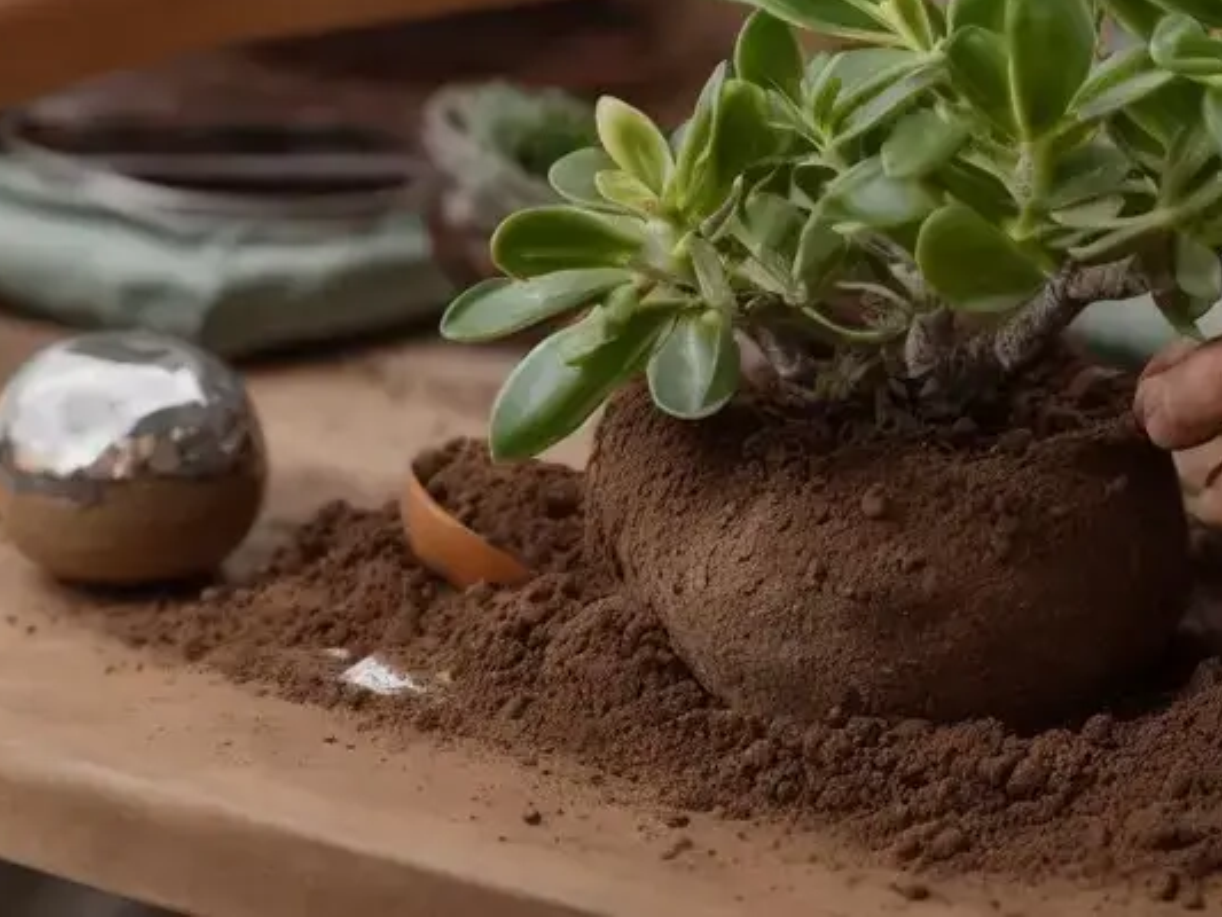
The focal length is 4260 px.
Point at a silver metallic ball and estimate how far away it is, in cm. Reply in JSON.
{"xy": [127, 459], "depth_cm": 122.3}
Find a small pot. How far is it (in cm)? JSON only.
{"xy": [471, 189], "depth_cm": 147.9}
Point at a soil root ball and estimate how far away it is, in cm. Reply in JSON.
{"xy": [902, 551], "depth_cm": 111.4}
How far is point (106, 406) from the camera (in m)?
1.236
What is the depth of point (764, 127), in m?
1.104
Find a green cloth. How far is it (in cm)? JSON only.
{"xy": [143, 262], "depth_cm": 149.0}
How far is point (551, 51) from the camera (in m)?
1.837
